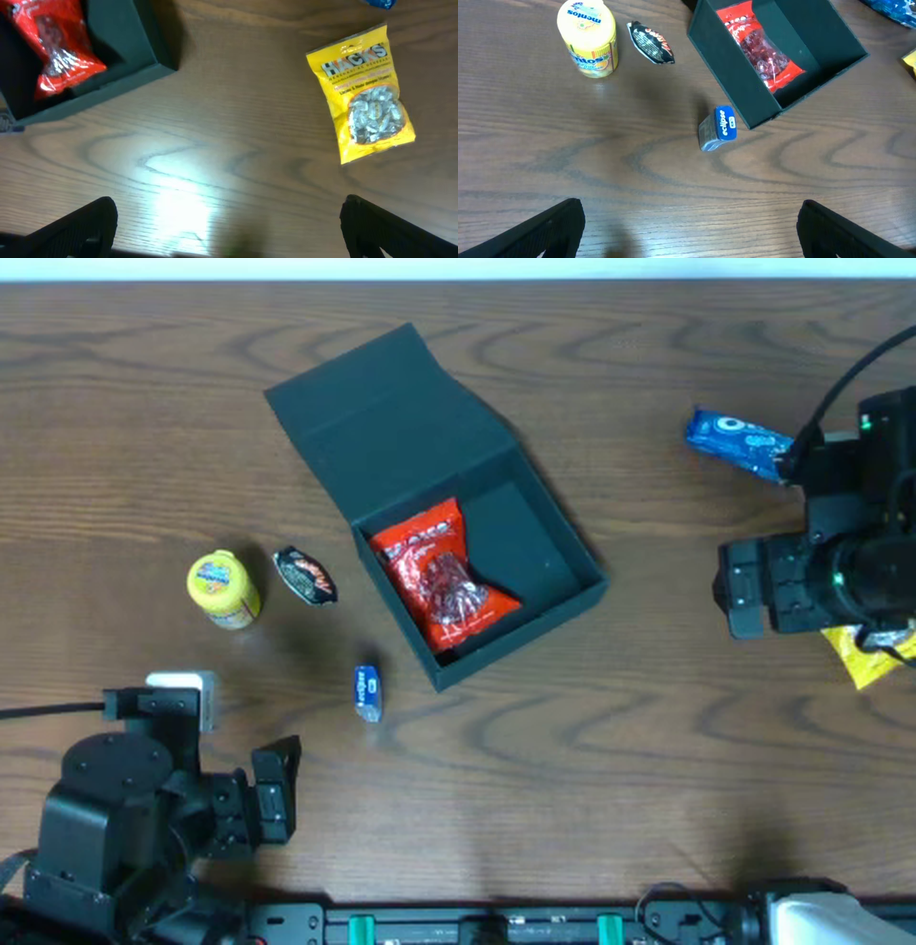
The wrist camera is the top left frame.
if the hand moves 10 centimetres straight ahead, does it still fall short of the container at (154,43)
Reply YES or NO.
YES

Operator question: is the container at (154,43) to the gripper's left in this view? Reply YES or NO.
YES

